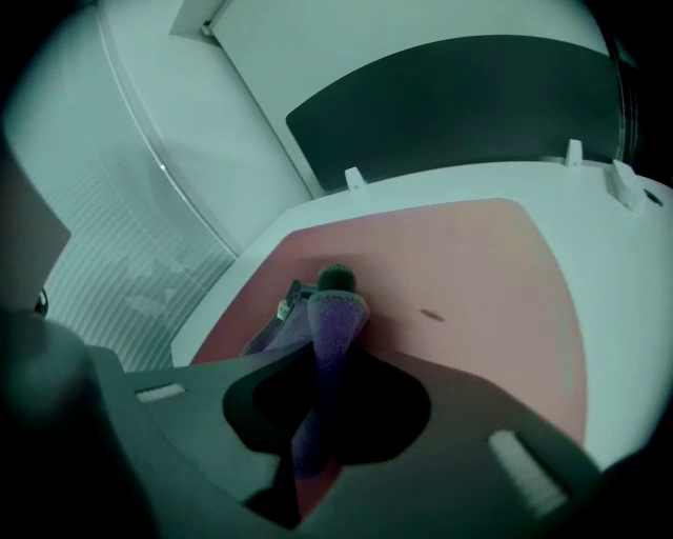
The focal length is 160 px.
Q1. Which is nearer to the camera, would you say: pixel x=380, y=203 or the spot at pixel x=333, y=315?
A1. spot at pixel x=333, y=315

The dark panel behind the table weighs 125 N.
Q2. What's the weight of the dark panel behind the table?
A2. The dark panel weighs 125 N.

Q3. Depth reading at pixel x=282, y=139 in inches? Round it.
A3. 21

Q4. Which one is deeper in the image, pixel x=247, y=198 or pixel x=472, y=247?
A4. pixel x=247, y=198

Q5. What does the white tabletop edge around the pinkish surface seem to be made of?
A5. Smooth plastic or laminate

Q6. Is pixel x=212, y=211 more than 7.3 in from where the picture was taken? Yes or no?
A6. Yes.

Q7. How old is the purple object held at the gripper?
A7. Can't tell from the photo

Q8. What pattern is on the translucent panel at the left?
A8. Fine parallel lines or ridges

